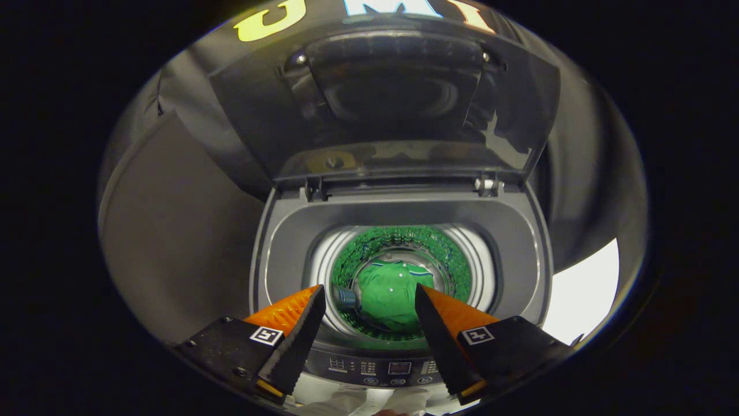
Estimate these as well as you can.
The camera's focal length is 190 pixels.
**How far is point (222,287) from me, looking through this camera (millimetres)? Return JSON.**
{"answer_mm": 196}

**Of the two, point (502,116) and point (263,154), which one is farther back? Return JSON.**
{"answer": "point (263,154)"}

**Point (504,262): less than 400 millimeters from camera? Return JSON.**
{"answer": true}

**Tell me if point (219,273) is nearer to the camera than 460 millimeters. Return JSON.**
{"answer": true}

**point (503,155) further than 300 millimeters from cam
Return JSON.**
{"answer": false}

